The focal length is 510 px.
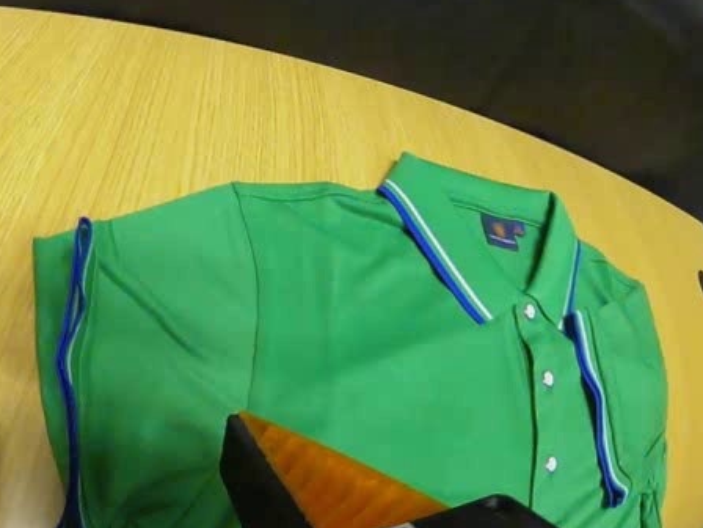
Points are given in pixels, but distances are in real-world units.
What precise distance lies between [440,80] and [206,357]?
0.360m

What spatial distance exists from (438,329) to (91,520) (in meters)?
0.191

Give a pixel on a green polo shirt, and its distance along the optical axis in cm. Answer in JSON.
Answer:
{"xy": [366, 343], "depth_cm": 23.9}

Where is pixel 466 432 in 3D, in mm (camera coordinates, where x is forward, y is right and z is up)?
(233, 65, -90)

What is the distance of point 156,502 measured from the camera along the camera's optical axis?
0.506ft

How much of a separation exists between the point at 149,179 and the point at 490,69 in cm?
33.9

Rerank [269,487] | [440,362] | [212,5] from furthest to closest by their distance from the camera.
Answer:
[212,5], [440,362], [269,487]

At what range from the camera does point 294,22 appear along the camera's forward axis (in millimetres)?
370

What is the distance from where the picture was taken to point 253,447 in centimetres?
13.6

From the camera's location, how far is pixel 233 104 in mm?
320

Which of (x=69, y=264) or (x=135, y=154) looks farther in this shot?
(x=135, y=154)

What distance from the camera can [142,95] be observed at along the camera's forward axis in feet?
0.945

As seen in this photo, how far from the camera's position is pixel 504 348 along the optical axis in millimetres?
277

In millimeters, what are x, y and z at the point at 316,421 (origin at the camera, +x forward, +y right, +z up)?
(203, -10, -74)

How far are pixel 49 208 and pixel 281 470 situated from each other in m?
0.179

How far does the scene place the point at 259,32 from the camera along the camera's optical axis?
1.224ft

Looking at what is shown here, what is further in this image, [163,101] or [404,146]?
[404,146]

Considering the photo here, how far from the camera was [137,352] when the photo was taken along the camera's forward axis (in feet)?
0.609
